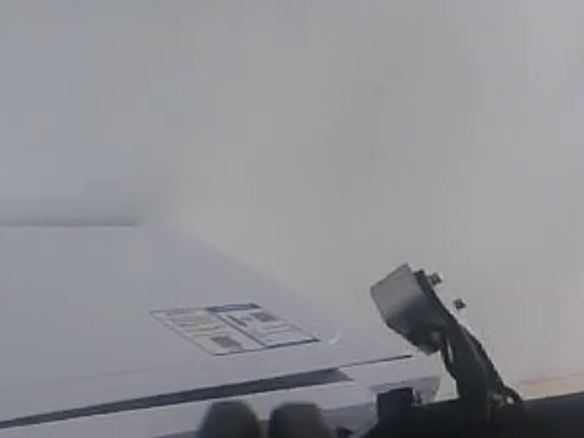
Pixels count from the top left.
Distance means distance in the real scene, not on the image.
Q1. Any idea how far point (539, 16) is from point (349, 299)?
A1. That's roughly 0.374m.

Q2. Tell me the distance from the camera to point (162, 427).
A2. It's 0.460m away.

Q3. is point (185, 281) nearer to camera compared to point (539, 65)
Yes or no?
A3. Yes.

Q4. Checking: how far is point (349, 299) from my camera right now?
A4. About 1.035m.

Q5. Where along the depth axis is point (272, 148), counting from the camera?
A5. Somewhere near 0.896m.

